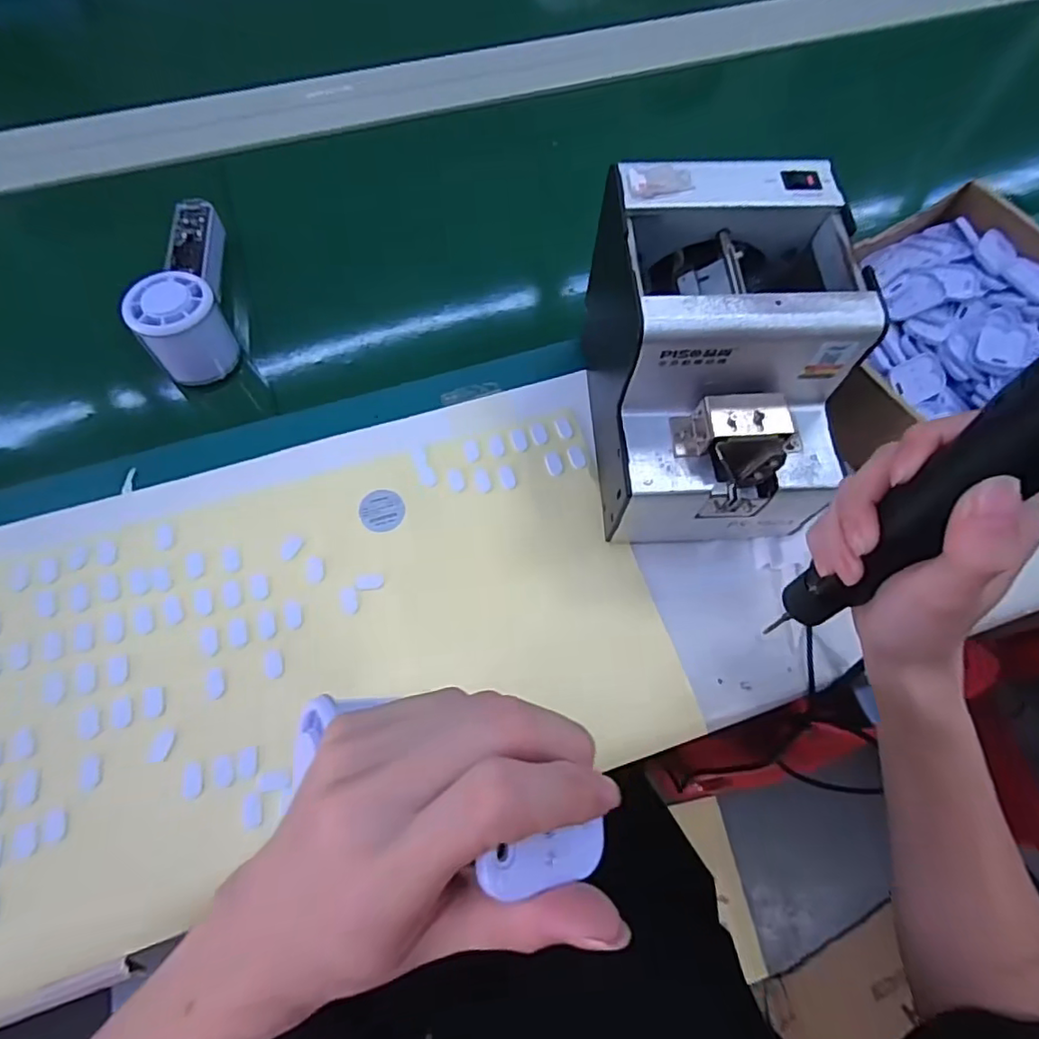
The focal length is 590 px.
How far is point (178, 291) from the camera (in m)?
0.414
